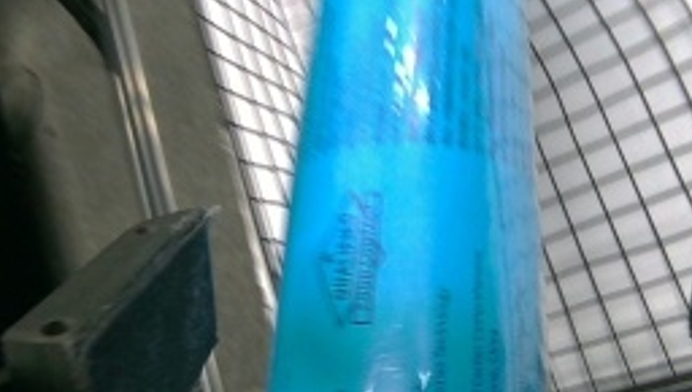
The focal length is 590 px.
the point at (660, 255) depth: 18.9 cm.
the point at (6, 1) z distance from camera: 146.2 cm.
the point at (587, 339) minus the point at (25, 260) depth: -107.5 cm.
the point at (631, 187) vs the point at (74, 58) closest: The point at (631, 187).
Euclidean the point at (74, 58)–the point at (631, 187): 135.0 cm.
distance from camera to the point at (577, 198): 20.4 cm.
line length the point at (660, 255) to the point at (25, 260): 133.5 cm.
